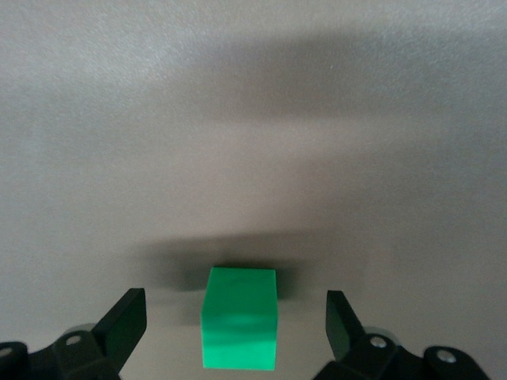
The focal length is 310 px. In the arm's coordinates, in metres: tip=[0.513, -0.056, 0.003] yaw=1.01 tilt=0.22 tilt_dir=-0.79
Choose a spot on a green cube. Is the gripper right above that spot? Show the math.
Green cube: at (240, 329)
Spot straight below the gripper: (236, 309)
Offset right in the picture ~ 0.005 m
Offset up in the picture ~ 0.011 m (measured parallel to the ground, though from here the point appears below the landing spot)
Picture right, in the arm's axes = (cos(yaw), sin(yaw)) = (cos(1.01), sin(1.01)) = (0.532, 0.847)
Picture up, in the arm's axes = (-sin(yaw), cos(yaw)) = (-0.847, 0.532)
Move = offset right * picture right + offset up * picture up = 0.005 * (0.532, 0.847) + 0.011 * (-0.847, 0.532) = (-0.007, 0.010) m
Target = tip + move = (0.513, -0.056) + (-0.007, 0.010) = (0.506, -0.046) m
Length of the move = sqrt((-0.007)**2 + 0.010**2) = 0.012 m
Lined up (within 0.02 m)? 0.012 < 0.02, so yes
